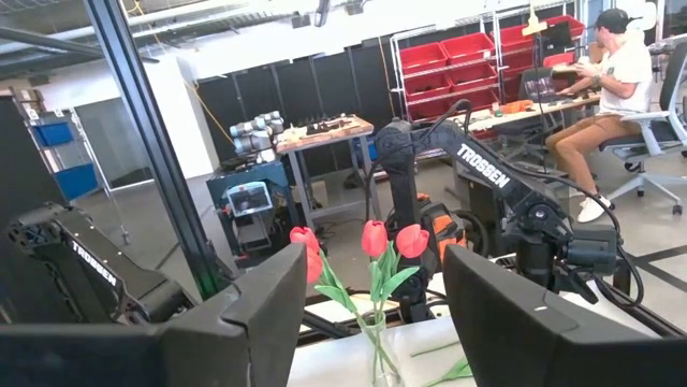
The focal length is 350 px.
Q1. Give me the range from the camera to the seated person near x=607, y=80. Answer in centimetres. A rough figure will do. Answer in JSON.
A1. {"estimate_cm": 252}

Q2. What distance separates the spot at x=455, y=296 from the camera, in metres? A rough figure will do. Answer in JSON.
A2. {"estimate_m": 0.09}

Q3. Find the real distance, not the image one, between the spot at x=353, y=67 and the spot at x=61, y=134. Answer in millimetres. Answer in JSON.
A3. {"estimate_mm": 3090}

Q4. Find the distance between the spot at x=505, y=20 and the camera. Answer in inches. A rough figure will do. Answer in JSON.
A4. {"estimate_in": 144}

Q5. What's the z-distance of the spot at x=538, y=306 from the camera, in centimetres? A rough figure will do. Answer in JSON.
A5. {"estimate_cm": 7}

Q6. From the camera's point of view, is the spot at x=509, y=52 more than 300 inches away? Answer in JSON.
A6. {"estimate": false}

